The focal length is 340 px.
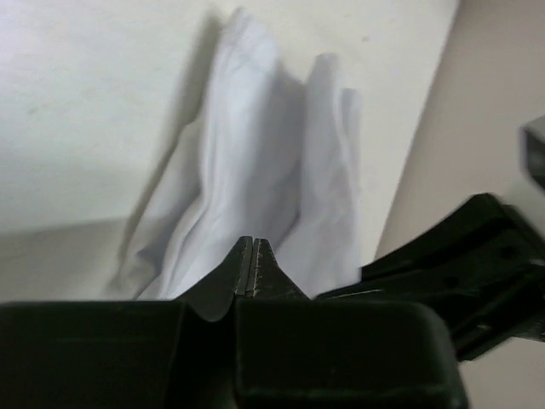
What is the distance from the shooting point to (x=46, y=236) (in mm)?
153

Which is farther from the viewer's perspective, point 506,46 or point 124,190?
point 506,46

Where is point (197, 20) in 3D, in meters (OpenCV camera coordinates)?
(-0.037, -0.101, 0.179)

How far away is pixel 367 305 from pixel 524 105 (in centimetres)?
70.1

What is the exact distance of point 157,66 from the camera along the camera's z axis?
6.68 inches

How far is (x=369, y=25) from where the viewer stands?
35.1 centimetres

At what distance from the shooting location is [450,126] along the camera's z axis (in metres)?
0.639

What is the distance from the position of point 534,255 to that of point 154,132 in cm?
20.7

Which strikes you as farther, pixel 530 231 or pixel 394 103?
pixel 394 103

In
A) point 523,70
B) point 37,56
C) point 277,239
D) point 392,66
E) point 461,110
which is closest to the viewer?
point 37,56

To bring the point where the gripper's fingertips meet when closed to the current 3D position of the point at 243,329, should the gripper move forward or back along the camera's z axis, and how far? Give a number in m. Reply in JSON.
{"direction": "back", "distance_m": 0.116}

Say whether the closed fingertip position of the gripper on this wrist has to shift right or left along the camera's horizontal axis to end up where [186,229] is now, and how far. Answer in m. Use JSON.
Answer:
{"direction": "left", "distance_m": 0.044}

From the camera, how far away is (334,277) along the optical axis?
0.698 ft

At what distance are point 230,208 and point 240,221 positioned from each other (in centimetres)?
1.9

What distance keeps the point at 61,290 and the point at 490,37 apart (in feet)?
2.427

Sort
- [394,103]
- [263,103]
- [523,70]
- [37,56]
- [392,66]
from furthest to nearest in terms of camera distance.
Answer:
[523,70] > [394,103] > [392,66] > [263,103] > [37,56]

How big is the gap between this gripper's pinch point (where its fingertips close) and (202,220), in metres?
0.077

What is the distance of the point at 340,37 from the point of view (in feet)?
1.017

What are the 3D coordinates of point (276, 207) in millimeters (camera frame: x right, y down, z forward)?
(9, 0, 292)

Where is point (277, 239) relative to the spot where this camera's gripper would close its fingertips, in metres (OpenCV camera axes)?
(0.015, 0.012, 0.147)

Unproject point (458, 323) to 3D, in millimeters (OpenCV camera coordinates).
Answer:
(108, 65, 186)

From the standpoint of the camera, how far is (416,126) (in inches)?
26.54

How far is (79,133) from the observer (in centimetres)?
15.0

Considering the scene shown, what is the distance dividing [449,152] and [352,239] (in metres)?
0.541

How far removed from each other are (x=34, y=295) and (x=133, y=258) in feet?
0.171

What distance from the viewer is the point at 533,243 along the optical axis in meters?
0.171

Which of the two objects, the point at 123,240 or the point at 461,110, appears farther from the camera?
the point at 461,110
